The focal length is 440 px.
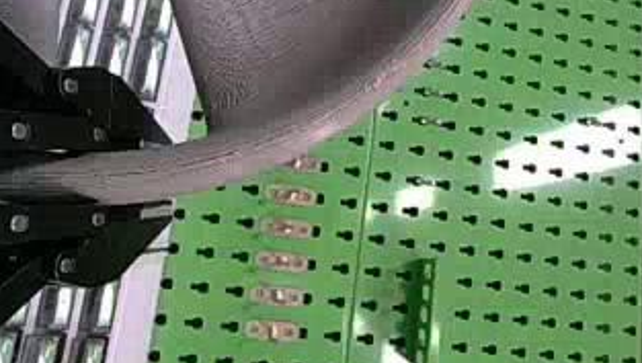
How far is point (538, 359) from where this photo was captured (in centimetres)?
67.9

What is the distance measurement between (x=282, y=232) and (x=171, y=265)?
163 mm

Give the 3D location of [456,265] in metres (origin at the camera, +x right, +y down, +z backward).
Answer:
(0.214, 0.133, -0.688)

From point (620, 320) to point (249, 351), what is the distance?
603 mm

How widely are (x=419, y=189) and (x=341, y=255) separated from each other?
0.162 meters

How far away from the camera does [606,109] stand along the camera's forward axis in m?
0.752

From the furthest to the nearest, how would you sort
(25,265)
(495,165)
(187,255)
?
(495,165) → (187,255) → (25,265)

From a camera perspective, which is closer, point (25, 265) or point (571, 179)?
point (25, 265)

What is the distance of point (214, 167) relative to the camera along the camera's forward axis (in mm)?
116

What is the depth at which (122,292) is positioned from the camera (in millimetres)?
492

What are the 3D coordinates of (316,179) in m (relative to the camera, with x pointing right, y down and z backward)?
(-0.005, -0.003, -0.685)

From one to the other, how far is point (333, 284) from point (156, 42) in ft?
1.327

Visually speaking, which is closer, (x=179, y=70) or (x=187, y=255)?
(x=179, y=70)

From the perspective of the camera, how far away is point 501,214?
2.316 feet

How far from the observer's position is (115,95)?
0.122 metres

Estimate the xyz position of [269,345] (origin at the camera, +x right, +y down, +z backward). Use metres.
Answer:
(-0.073, 0.237, -0.646)

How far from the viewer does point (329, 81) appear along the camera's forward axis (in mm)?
138

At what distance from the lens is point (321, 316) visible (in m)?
0.658

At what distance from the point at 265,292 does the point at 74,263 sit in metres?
0.555

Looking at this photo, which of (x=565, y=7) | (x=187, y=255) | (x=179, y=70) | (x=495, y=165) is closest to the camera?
(x=179, y=70)

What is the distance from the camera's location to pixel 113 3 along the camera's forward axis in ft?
1.751

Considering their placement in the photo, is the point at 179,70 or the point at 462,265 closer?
the point at 179,70
